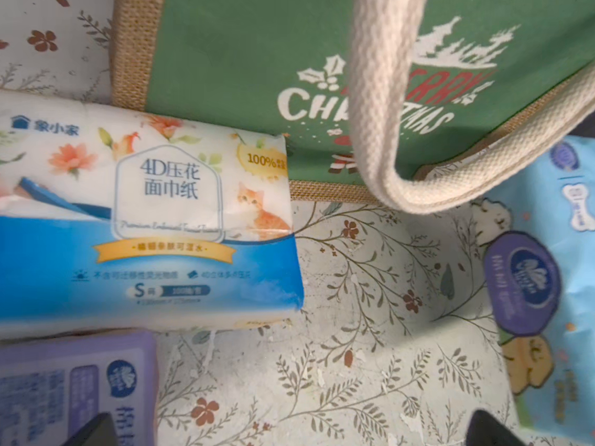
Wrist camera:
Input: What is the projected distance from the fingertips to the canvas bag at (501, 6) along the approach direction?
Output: 81 mm
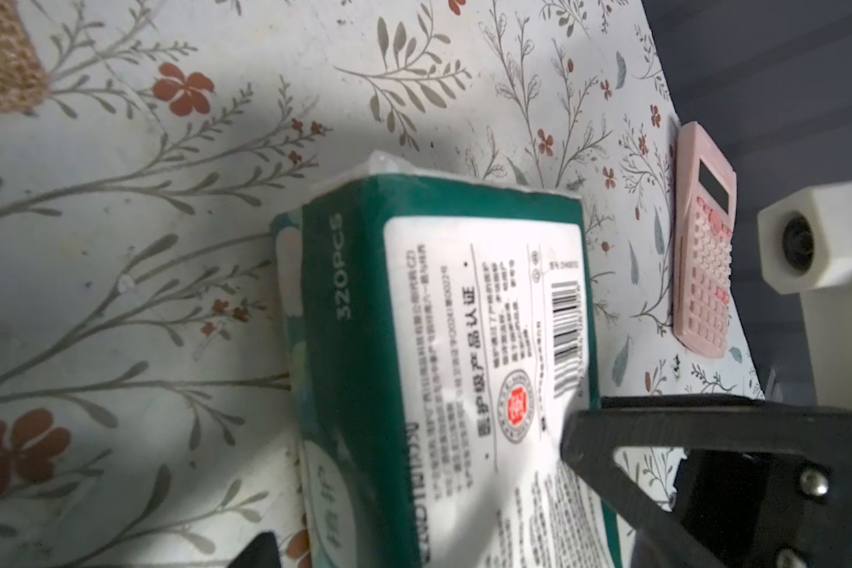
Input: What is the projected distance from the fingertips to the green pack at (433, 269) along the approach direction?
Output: 29 mm
